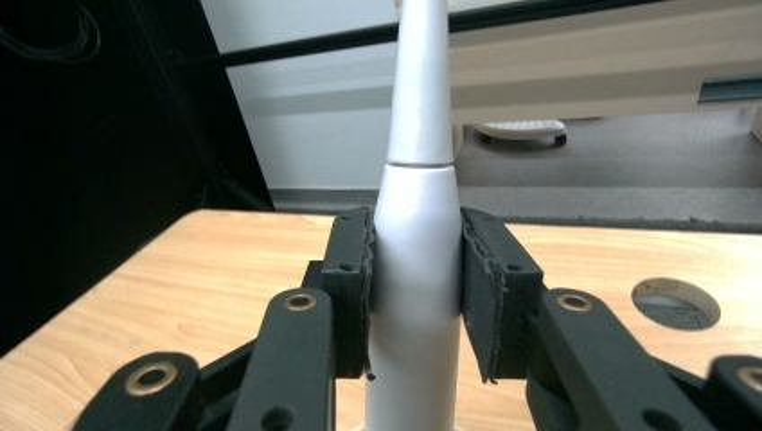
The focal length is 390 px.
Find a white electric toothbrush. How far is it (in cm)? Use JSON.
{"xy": [416, 291], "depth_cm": 9.2}
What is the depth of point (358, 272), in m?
0.073
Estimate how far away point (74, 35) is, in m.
1.119
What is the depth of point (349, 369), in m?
0.079
